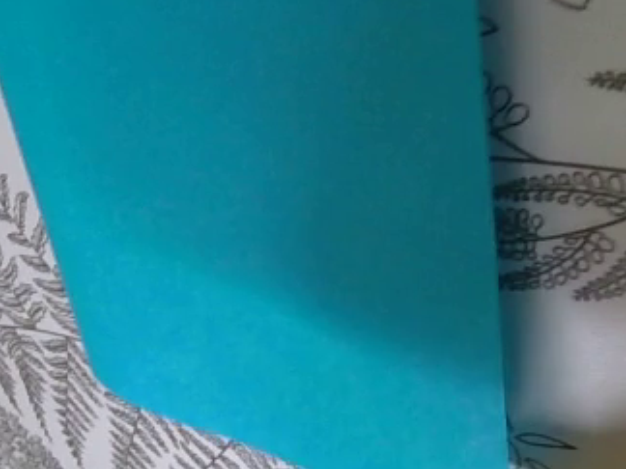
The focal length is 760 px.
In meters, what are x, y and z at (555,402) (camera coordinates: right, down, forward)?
(0.028, 0.020, 0.089)

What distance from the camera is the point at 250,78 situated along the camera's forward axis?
94 millimetres

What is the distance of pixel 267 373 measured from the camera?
4.56 inches

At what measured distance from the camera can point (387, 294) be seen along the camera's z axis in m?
0.094

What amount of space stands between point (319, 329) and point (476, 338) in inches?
0.95

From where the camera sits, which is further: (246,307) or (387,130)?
(246,307)

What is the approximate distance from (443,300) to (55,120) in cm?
7.2

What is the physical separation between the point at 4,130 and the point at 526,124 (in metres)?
0.104

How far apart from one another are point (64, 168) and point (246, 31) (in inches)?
2.03

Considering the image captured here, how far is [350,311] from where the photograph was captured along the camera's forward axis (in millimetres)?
100

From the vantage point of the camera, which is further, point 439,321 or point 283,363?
point 283,363

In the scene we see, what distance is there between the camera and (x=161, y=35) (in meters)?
0.100

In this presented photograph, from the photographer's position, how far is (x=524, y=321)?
0.285 ft

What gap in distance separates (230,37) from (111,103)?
0.093ft

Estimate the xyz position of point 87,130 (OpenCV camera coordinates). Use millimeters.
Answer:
(-36, -17, 118)

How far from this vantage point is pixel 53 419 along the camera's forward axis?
18.7 centimetres

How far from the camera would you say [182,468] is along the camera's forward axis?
0.154 m

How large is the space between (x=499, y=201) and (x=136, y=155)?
0.057 m

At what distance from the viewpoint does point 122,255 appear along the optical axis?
0.417 feet

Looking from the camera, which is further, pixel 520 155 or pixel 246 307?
pixel 246 307

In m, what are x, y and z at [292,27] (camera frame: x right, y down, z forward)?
(-0.002, -0.024, 0.087)
